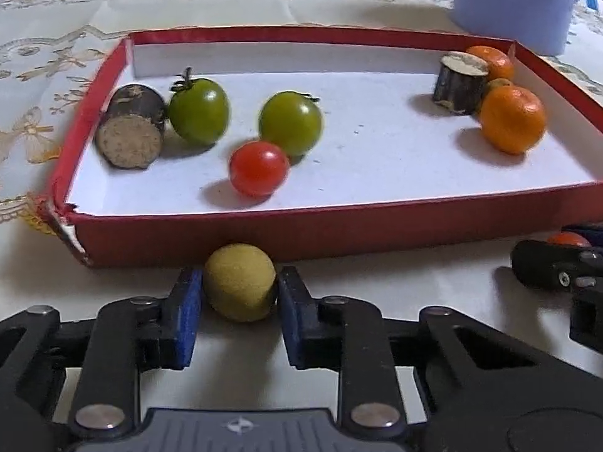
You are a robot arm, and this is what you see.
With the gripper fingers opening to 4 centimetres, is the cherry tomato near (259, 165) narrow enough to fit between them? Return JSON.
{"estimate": true}
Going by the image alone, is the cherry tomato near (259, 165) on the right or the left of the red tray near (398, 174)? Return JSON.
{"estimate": "left"}
